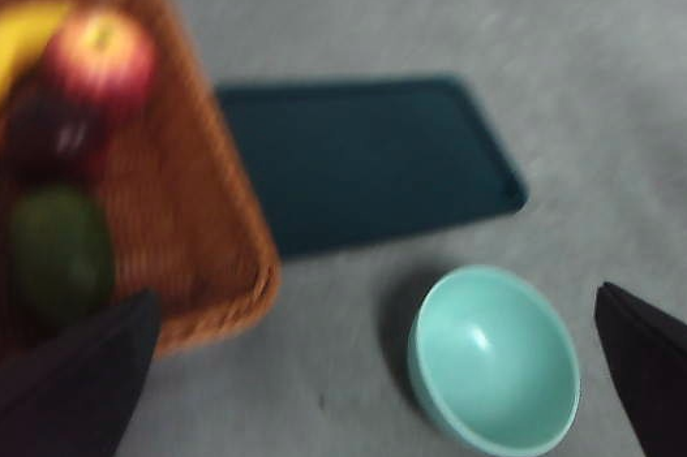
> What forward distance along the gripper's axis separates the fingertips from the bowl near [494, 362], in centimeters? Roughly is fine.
Approximately 24 cm.
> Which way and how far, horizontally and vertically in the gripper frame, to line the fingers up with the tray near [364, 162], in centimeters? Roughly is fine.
To line the gripper up with the tray near [364, 162] in its own frame, it should move 1 cm left and 10 cm down.
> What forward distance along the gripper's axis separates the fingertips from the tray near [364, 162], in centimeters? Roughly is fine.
Approximately 36 cm.
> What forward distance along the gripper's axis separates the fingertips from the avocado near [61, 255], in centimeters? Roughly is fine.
Approximately 17 cm.
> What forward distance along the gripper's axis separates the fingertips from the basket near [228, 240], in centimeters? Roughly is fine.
Approximately 22 cm.
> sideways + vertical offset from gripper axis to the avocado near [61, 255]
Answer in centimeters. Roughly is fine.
The gripper should go 17 cm left and 8 cm down.
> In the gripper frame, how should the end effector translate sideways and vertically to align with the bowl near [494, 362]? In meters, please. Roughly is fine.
To line the gripper up with the bowl near [494, 362] in its own frame, it should move 0.08 m right and 0.21 m down.
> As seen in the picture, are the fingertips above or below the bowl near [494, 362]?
The fingertips appear above the bowl near [494, 362] in the picture.
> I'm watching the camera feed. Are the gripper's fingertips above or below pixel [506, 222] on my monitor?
In the camera image, the gripper's fingertips are below pixel [506, 222].
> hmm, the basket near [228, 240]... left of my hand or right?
Looks like left.
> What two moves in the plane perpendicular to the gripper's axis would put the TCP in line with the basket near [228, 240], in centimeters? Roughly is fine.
The sideways and vertical offset from the gripper's axis to the basket near [228, 240] is 9 cm left and 10 cm down.
